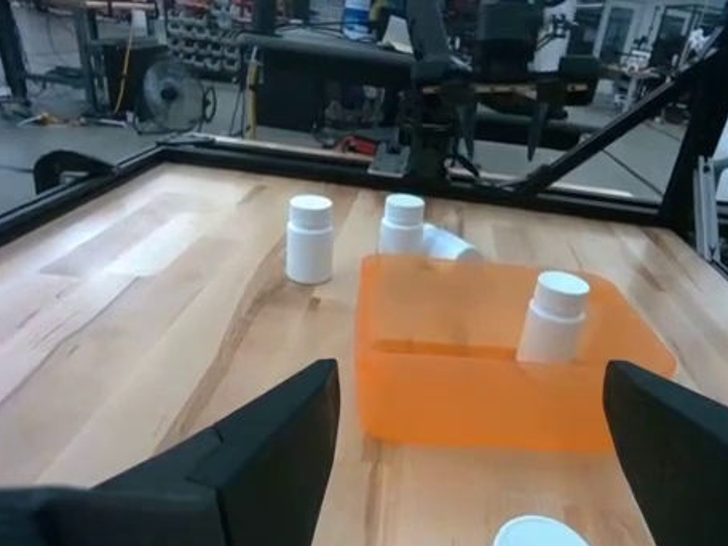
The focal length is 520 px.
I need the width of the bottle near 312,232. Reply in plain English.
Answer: For the bottle near 312,232, the width is 3.7 cm.
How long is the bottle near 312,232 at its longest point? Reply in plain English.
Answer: At its longest, the bottle near 312,232 measures roughly 7.4 cm.
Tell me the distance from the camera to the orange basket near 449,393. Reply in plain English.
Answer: From the viewpoint of this photo, the orange basket near 449,393 is 28.4 cm away.
